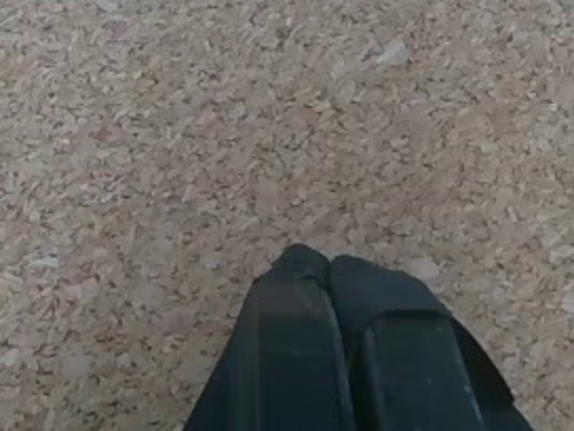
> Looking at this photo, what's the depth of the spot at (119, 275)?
10.9 cm
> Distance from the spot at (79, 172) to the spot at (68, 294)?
1.9 cm
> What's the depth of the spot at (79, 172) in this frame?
11.6 cm
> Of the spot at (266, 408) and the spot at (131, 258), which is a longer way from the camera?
the spot at (131, 258)
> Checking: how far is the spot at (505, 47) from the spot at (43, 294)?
7.7 cm
